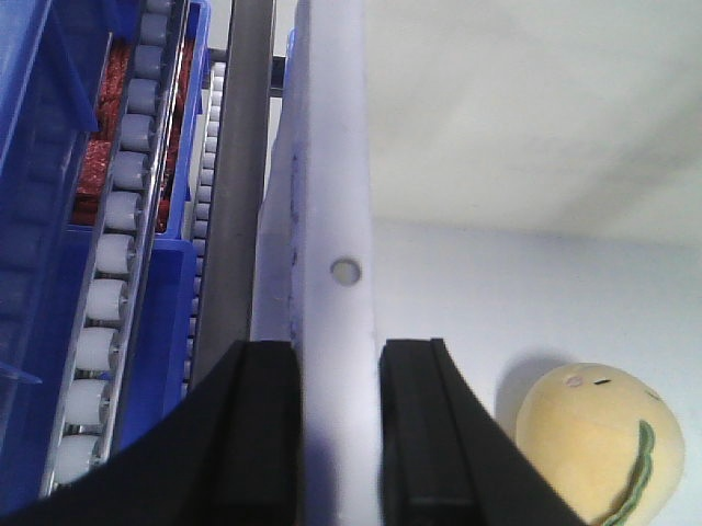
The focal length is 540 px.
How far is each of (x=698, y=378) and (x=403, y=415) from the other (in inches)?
13.84

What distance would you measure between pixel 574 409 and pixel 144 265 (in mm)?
292

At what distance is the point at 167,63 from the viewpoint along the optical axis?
47.6 cm

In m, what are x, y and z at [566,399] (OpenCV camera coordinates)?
(0.111, 0.078, 0.266)

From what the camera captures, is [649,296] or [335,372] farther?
[649,296]

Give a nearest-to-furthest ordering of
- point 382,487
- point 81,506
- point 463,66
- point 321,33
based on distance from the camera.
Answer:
point 81,506, point 382,487, point 321,33, point 463,66

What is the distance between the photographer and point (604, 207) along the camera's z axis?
1.145 ft

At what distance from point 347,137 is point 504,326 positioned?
0.885 feet

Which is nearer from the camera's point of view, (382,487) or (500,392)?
(382,487)

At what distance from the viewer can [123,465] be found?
72 millimetres

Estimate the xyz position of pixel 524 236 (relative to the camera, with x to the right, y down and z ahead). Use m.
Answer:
(0.130, -0.002, 0.380)

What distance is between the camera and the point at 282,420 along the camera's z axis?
85 millimetres

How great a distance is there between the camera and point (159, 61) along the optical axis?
18.68 inches

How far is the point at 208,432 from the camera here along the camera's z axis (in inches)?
3.13

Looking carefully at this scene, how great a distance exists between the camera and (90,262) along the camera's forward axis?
1.269ft

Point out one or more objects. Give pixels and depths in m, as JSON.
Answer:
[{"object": "toy", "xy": [598, 445], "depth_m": 0.249}]

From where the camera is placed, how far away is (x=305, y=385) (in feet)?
0.299
